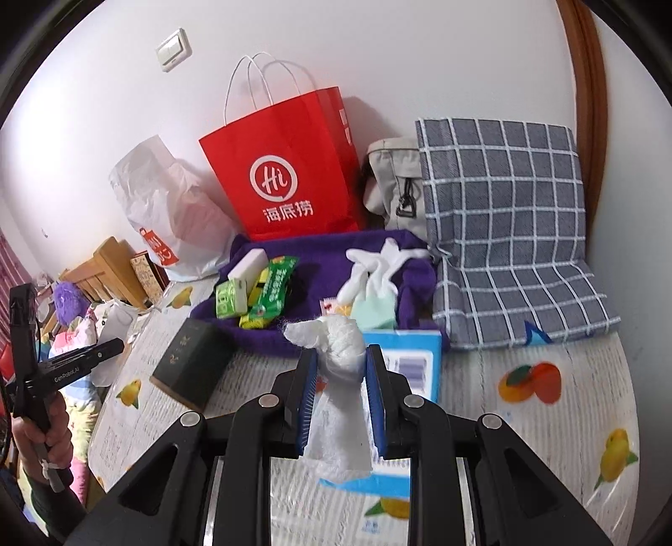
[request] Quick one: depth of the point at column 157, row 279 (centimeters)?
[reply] The camera is 79.4 centimeters from the point at column 157, row 279.
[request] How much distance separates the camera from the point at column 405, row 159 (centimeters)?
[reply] The depth is 33.9 centimeters.
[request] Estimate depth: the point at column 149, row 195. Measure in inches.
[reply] Maybe 13.9 inches.
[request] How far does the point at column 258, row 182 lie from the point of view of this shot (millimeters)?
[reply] The camera is 397 millimeters from the point at column 258, row 182.
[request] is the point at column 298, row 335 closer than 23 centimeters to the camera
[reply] Yes
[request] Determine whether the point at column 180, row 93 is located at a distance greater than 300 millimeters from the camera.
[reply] Yes
